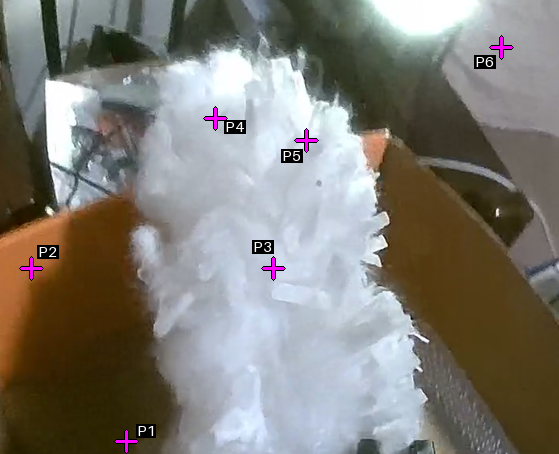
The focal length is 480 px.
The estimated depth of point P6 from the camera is 74 centimetres.
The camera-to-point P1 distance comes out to 21 centimetres.
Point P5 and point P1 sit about 17 centimetres from each other.
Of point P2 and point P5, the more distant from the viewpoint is point P2.
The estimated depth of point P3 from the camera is 13 centimetres.
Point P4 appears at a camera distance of 15 centimetres.
